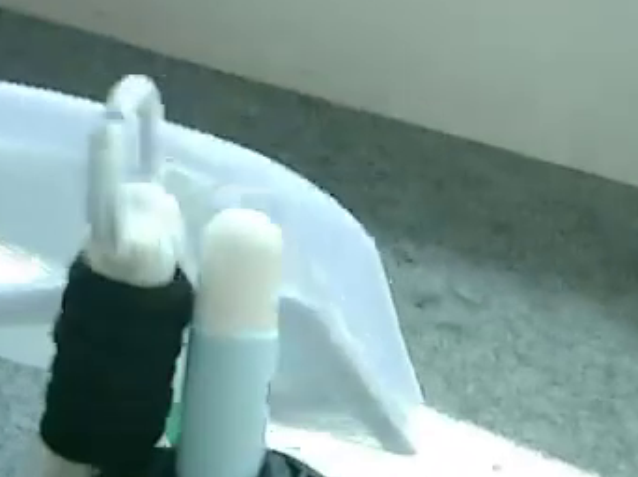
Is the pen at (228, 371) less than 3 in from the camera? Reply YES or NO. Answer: NO
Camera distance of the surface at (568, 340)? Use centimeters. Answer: 39.6
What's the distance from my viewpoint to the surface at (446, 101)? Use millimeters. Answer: 507
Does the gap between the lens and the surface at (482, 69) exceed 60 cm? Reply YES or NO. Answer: NO
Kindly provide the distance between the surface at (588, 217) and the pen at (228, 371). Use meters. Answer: 0.381
